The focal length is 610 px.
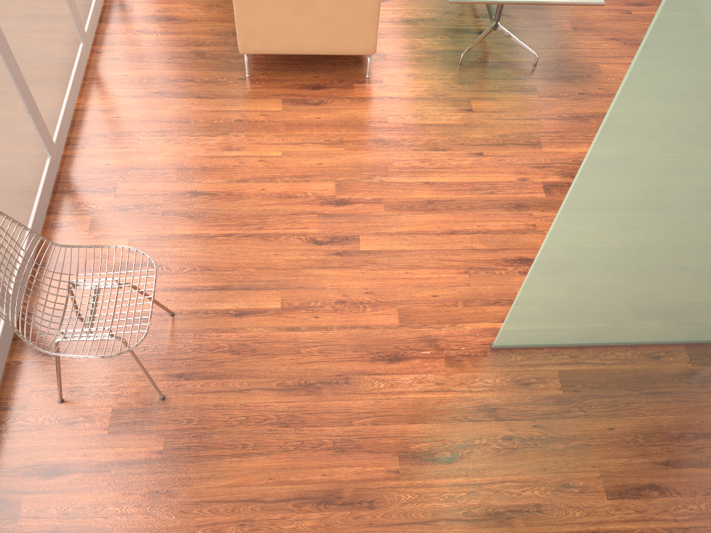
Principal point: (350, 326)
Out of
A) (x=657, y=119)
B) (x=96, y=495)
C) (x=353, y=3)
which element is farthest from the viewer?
(x=353, y=3)

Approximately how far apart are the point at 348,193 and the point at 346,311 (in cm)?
79

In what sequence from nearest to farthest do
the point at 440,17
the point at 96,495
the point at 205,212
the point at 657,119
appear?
the point at 657,119 → the point at 96,495 → the point at 205,212 → the point at 440,17

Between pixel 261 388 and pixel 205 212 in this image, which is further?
pixel 205 212

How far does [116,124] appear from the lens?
3.68m

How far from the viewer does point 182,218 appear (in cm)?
331

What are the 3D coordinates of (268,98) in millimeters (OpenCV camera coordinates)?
(-521, -1433, 3866)

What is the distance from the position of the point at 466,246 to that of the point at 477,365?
0.73 metres

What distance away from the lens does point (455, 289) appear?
3160 millimetres

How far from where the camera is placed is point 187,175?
3.49 meters

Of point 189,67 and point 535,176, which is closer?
point 535,176

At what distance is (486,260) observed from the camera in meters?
3.27

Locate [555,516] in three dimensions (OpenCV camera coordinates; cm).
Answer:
(86, 80, 257)

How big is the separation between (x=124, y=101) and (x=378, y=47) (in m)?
1.72

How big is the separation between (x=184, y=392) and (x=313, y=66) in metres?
2.45

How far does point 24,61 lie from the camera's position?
3059 mm

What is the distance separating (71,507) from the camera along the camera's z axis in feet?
8.16

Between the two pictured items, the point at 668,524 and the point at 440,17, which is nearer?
the point at 668,524

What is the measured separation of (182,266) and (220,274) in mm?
204

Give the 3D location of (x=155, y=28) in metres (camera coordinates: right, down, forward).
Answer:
(-1.33, -2.03, 4.19)

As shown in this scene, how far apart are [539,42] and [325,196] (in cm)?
214

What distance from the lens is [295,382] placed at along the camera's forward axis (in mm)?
2834

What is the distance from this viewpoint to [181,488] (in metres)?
2.55
